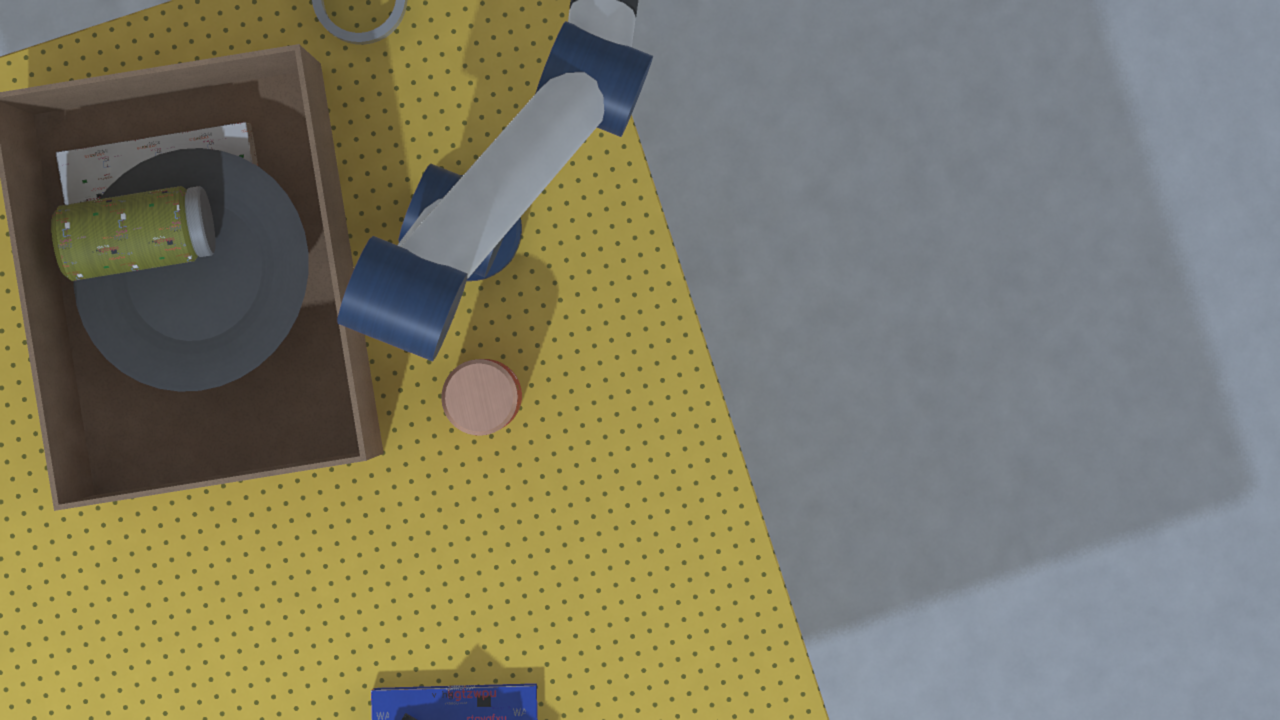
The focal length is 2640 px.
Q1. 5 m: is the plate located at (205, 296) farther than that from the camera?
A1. Nope

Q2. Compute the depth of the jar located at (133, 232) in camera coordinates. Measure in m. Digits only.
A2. 2.55

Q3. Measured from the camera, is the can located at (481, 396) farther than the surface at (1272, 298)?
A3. Nope

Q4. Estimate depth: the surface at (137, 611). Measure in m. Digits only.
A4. 2.67

